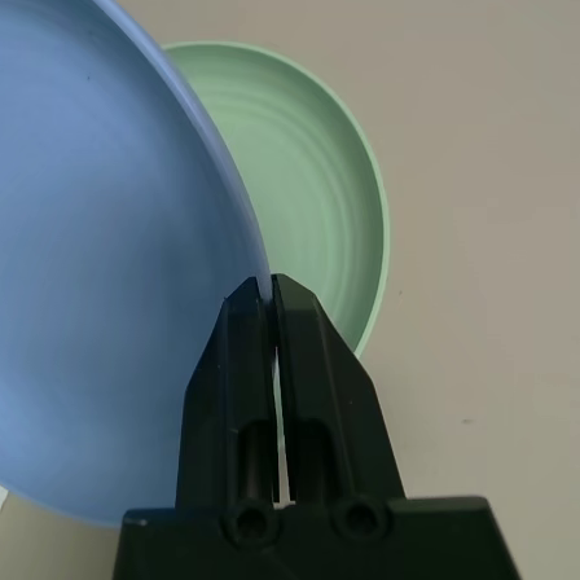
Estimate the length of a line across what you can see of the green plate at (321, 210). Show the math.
True size ≈ 13.5 cm
Endpoints: (243, 44), (373, 320)
Size in pixels = sqrt((373 - 243)^2 + (320 - 44)^2) = 305 px
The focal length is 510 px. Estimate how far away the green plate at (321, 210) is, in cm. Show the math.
Distance from the camera = focal length * true size / size in pixels = 510 * 13.5 / 305 = 22.6 cm
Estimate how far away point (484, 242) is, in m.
0.204
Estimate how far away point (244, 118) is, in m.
0.240
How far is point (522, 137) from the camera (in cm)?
20.6
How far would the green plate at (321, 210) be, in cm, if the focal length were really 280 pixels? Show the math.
Distance from the camera = focal length * true size / size in pixels = 280 * 13.5 / 305 = 12.4 cm
